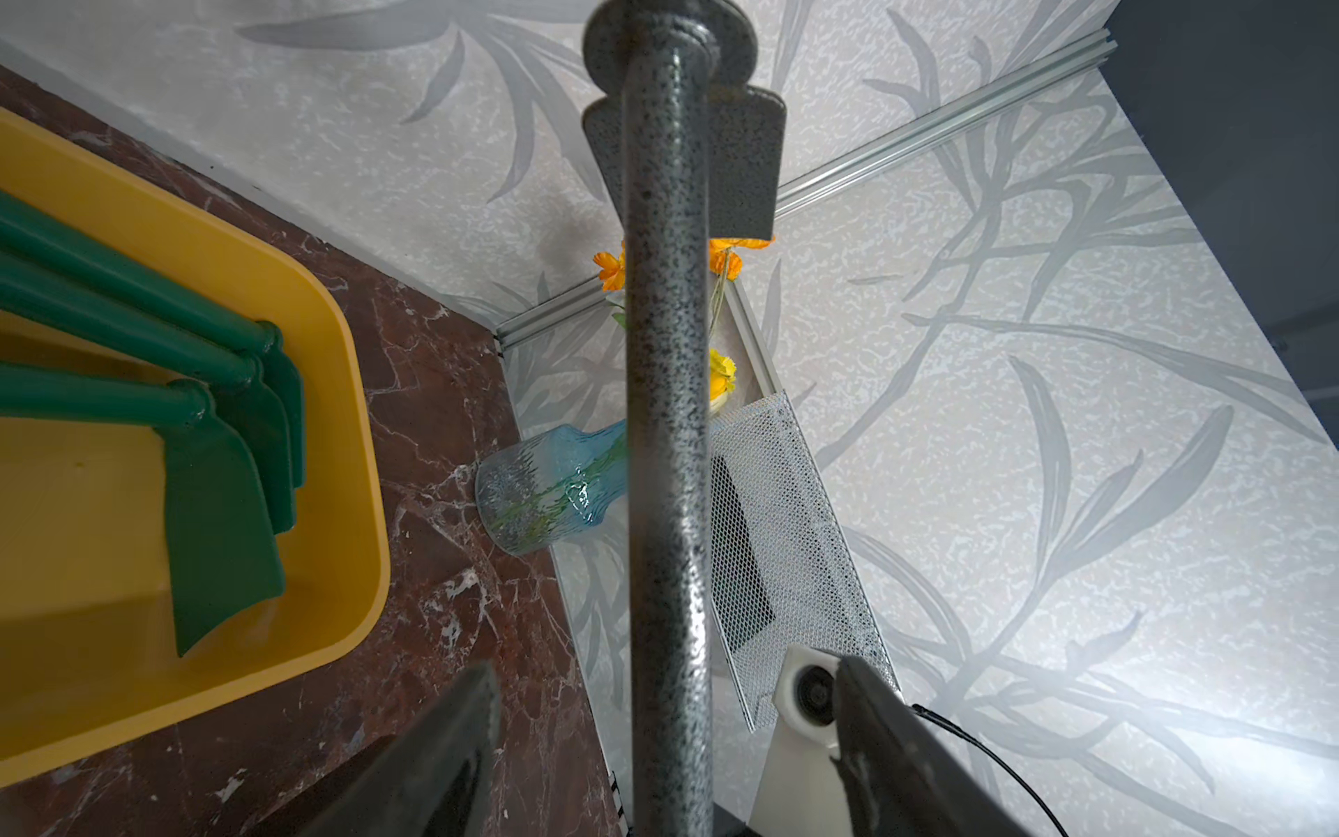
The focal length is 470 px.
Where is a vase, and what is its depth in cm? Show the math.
Pixel: (546, 486)
Edge pixels: (539, 435), (577, 532)
Size in the image = √((577 − 539)² + (532 − 435)²) = 104 px
True size ≈ 11.5 cm
Distance from the camera = focal length × true size ÷ size in the image = 470 × 11.5 ÷ 104 = 52.0 cm
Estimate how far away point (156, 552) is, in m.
0.255
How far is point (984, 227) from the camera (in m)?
0.675
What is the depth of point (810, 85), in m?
0.563
